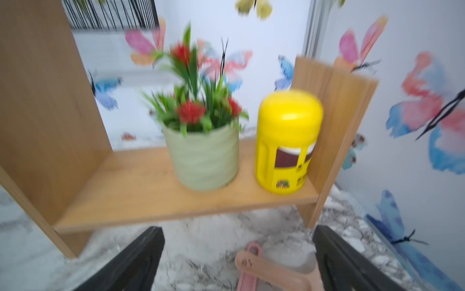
<question>how far forward along the approach axis is the tan dustpan near (264,270) relative to the finger tips
[centimeters]</question>
<answer>6.1</answer>
<question>Are my finger tips less than 30 centimetres off from the pink brush near (252,249)? Return a boolean.</question>
<answer>true</answer>
<question>teleop check: sideways distance from claw to the tan dustpan near (264,270)? [centimeters] Use signs: + is right.</question>
<answer>+3.9</answer>
<question>As the gripper's camera sees it, which way, up or down, to aim at the tan dustpan near (264,270)?</question>
<answer>down</answer>
